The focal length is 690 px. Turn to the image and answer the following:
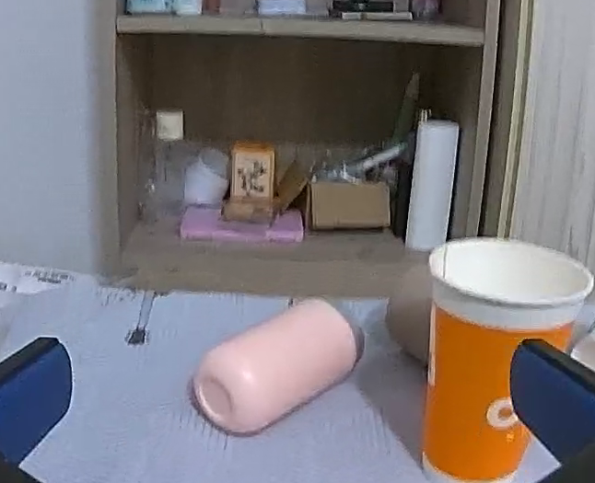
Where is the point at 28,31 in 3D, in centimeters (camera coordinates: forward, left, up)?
(112.0, 48.2, 36.9)

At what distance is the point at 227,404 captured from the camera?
0.413 metres

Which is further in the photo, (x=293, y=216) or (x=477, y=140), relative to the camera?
(x=293, y=216)

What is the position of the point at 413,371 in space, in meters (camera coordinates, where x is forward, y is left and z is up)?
(0.509, -0.087, -0.099)

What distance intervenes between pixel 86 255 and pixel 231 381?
939 mm

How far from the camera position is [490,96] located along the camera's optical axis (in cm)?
84.5

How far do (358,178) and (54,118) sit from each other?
0.562 meters

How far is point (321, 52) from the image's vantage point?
108.1 centimetres

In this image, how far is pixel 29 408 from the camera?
0.120 m

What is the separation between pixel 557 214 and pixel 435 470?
1.772 ft

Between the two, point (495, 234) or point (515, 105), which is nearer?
point (515, 105)

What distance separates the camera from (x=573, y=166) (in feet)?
2.671

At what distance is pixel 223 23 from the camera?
2.650 ft

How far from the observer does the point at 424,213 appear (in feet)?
3.160

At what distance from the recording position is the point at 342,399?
471 millimetres

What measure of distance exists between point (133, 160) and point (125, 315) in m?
0.423

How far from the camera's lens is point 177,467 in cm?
39.2

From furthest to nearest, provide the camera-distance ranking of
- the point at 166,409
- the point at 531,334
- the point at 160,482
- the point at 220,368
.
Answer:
1. the point at 166,409
2. the point at 220,368
3. the point at 160,482
4. the point at 531,334

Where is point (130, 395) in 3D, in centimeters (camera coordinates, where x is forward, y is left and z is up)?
(45.9, 11.5, -10.8)

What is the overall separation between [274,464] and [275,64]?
31.56 inches

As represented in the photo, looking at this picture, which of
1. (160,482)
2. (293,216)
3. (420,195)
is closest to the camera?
(160,482)

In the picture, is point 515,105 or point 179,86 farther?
point 179,86

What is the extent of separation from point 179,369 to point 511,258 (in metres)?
0.250
